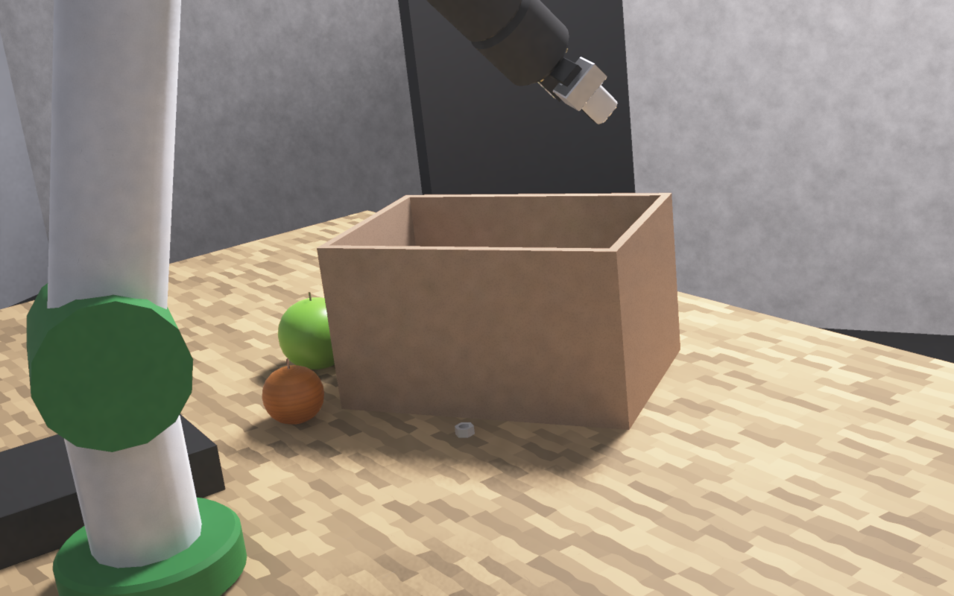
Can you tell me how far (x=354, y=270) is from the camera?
114.5 cm

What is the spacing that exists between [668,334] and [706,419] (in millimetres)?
142

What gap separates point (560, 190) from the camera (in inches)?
97.82

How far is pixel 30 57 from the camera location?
4416mm

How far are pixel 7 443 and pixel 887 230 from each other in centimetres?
261.6

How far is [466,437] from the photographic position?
3.638 ft

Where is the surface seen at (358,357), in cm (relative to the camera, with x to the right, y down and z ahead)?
(-11.7, 5.8, 117.7)

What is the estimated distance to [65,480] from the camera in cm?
100.9

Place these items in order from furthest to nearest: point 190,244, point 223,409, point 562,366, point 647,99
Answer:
point 190,244
point 647,99
point 223,409
point 562,366

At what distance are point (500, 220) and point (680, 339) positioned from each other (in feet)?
0.77

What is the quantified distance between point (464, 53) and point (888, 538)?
1.58 metres

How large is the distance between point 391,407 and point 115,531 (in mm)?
366

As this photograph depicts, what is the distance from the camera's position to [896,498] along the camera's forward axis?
0.92 meters

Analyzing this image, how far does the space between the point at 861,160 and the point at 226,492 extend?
257.0 centimetres

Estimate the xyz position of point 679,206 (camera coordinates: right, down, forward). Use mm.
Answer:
(593, -267, 3499)

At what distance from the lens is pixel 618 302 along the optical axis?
1.05 meters

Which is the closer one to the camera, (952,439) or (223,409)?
(952,439)

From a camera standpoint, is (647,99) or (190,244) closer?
(647,99)

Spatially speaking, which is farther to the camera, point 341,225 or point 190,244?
point 190,244

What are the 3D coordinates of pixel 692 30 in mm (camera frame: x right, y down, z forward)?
(598, -741, 3311)

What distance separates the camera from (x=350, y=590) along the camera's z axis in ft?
2.89

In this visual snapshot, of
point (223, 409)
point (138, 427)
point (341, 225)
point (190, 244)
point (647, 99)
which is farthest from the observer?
point (190, 244)

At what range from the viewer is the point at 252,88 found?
4.03 meters
